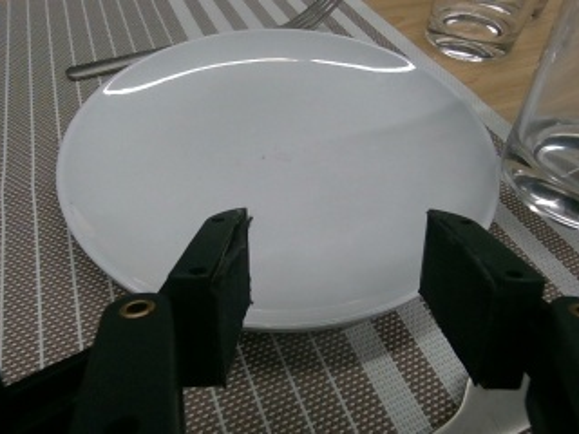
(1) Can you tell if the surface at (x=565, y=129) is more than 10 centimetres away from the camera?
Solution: Yes.
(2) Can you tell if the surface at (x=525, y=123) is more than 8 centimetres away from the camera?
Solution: Yes.
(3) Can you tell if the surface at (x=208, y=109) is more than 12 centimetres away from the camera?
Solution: Yes.
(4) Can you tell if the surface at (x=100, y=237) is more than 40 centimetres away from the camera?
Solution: No.
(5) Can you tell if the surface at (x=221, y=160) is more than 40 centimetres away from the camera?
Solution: No.
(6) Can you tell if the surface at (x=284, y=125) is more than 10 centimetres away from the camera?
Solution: Yes.
